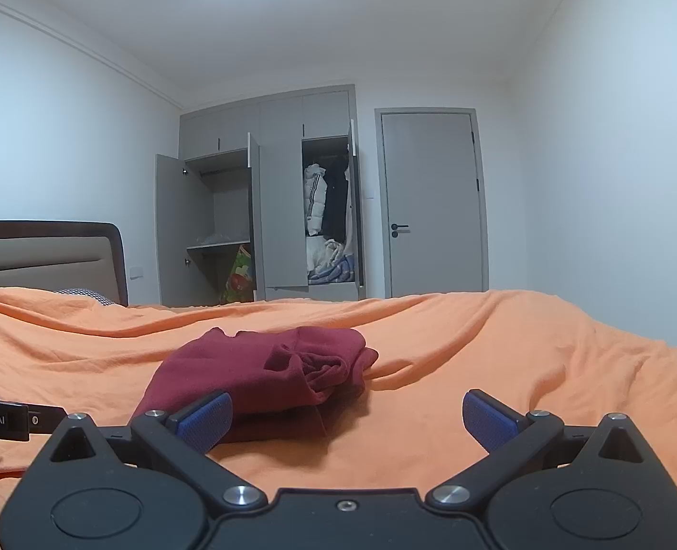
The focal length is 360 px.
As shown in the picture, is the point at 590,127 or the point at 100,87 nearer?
the point at 590,127

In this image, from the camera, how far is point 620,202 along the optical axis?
4.573ft

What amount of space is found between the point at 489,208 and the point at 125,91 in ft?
10.39

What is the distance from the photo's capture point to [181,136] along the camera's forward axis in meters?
3.05

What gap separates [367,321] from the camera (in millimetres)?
729

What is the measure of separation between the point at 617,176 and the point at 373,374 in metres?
1.85

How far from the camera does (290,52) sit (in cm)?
260.7

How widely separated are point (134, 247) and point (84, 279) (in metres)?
0.81

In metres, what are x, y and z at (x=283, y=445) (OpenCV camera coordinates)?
(-0.043, 0.128, 0.246)

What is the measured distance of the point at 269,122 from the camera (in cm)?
296.1

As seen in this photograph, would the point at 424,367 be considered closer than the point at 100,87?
Yes

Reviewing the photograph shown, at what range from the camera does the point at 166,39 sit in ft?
6.90

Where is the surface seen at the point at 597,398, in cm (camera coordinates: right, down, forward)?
(24.8, 11.2, 26.1)

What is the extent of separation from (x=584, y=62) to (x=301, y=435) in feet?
7.62

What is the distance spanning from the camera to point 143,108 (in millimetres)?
2465

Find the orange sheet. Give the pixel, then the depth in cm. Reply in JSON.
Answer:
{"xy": [510, 360], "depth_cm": 41.1}

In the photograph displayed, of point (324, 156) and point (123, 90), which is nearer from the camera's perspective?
point (123, 90)

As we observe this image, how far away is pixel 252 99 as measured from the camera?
295.7 centimetres
